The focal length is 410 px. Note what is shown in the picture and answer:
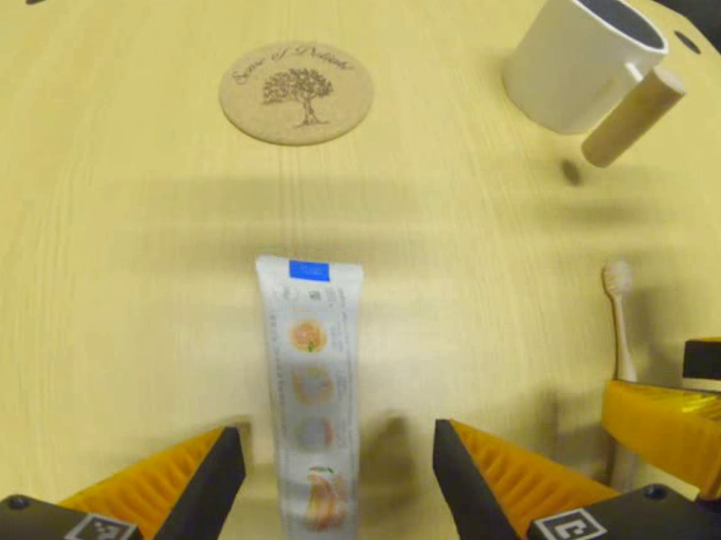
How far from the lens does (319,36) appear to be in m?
0.239

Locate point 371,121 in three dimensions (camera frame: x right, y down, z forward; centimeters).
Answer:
(0.7, -9.7, 21.9)

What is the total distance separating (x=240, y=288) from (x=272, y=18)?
0.752ft

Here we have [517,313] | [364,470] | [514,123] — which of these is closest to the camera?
[364,470]

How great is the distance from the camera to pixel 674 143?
28.0 centimetres

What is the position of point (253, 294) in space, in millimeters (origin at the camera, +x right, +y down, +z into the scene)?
(-48, 13, 179)

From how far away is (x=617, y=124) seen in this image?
17.6 centimetres

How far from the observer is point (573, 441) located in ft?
0.591

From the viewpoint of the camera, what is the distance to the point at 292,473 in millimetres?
153

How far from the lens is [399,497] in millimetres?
162

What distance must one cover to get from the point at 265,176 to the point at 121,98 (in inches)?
4.79

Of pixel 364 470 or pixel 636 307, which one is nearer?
pixel 364 470

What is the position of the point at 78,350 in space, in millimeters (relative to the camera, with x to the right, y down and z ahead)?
(-134, 46, 157)

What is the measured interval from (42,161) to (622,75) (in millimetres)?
353

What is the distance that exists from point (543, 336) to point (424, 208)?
9.9 cm

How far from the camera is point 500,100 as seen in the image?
9.66 inches

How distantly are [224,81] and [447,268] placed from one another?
0.591 ft

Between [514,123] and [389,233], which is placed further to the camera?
[514,123]

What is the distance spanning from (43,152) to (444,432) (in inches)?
10.77

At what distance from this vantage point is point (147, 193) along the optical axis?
0.185 m

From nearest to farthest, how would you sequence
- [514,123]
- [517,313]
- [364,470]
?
1. [364,470]
2. [517,313]
3. [514,123]

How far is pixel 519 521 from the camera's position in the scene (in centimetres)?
7.9
